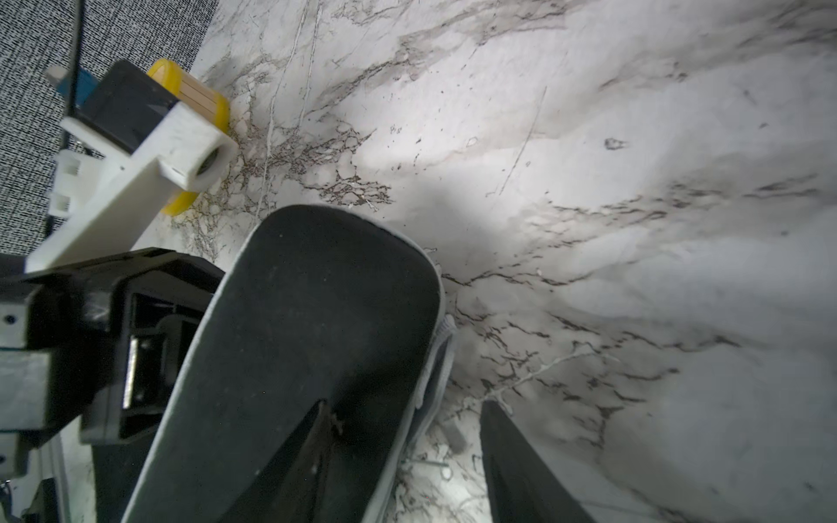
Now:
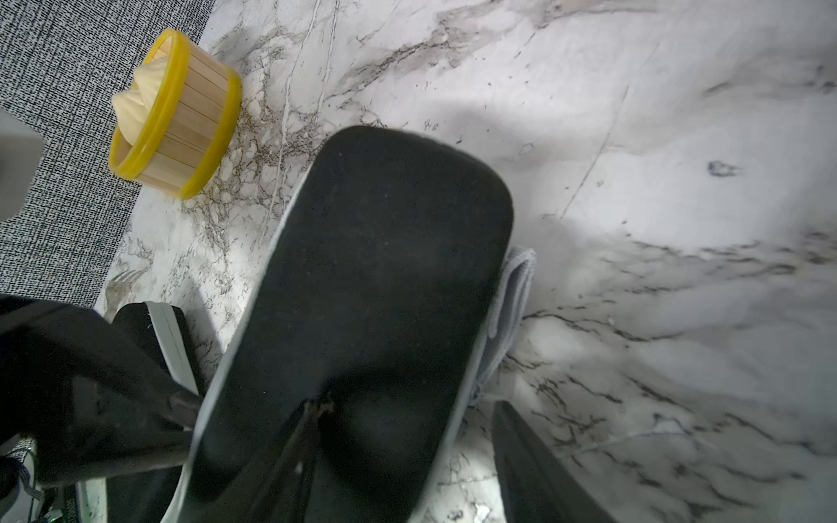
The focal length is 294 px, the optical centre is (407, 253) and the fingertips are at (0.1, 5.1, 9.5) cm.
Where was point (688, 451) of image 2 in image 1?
[598, 366]
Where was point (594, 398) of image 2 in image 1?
[528, 337]
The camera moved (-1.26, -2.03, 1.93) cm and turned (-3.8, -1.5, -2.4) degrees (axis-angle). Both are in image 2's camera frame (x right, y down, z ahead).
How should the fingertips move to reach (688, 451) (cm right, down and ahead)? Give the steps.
Match in image 1: (598, 366)
Lens distortion: small
Corrected for the turn = (598, 366) rotated by (3.8, 1.5, 2.4) degrees = (600, 354)
Disparity in y = 354 − 451 = -97 px
Pixels from centre = 354 − 253 = 101 px
Depth = (focal length × move down − pixels from centre × move ahead) ÷ disparity = (294 × (-2.03) − 101 × 1.93) ÷ (-97) = (-596.82 − 194.93) ÷ (-97) = -791.75 ÷ (-97) = 8.2 cm
Right of the camera ≈ 7.8 cm
Down from the camera ≈ 5.2 cm
Offset = (right, down, depth) − fingertips = (7.8, 5.2, 8.2) − (0.1, 5.1, 9.5) = (7.7, 0.1, -1.3) cm
Between the fingers? no
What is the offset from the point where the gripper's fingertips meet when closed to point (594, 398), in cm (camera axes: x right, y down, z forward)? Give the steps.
Match in image 1: (528, 337)
Lens distortion: small
Corrected for the turn = (528, 337) rotated by (3.8, 1.5, 2.4) degrees = (532, 322)
Disparity in y = 322 − 398 = -76 px
Pixels from centre = 322 − 253 = 69 px
Depth = (focal length × move down − pixels from centre × move ahead) ÷ disparity = (294 × (-2.03) − 69 × 1.93) ÷ (-76) = (-596.82 − 133.17) ÷ (-76) = -729.99 ÷ (-76) = 9.6 cm
Right of the camera ≈ 6.1 cm
Down from the camera ≈ 4.5 cm
Offset = (right, down, depth) − fingertips = (6.1, 4.5, 9.6) − (0.1, 5.1, 9.5) = (6.0, -0.6, 0.1) cm
Between the fingers? no
